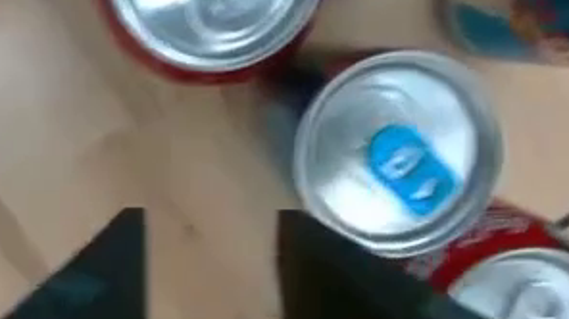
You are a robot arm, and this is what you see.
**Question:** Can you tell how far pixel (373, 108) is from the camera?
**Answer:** 0.162 m

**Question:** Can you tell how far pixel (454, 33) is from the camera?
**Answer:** 0.285 m

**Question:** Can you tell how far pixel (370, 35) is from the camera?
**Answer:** 0.292 m

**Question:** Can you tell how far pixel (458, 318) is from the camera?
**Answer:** 0.073 m

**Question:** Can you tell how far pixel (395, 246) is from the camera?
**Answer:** 0.169 m

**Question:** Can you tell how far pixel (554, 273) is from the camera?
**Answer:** 0.191 m

